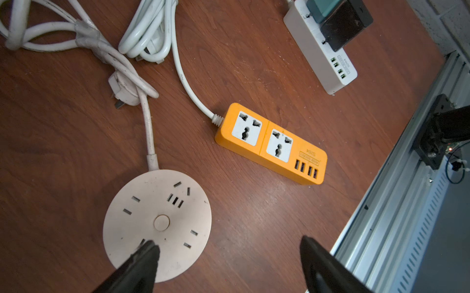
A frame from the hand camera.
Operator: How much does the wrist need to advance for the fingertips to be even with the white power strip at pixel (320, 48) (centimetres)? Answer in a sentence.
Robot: The axial distance from the jaws to the white power strip at pixel (320, 48) is 25 cm.
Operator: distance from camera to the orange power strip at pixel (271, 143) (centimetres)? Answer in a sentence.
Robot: From the lens, the orange power strip at pixel (271, 143) is about 21 cm away.
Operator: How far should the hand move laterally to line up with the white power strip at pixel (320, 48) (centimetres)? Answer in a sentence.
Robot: Laterally, the white power strip at pixel (320, 48) lies away from the gripper tips by 15 cm to the right.
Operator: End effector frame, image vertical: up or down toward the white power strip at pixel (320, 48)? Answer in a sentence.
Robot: In the camera picture, the jaws need to travel toward the white power strip at pixel (320, 48) by going up.
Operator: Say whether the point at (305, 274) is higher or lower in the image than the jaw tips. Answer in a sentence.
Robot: The point at (305, 274) is lower in the image.
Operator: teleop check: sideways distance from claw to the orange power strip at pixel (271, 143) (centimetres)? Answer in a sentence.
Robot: Lining my fingers up with the orange power strip at pixel (271, 143) takes a sideways move of 5 cm to the right.
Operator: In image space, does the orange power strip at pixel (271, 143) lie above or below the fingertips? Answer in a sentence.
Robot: In the image, the orange power strip at pixel (271, 143) is above the fingertips.
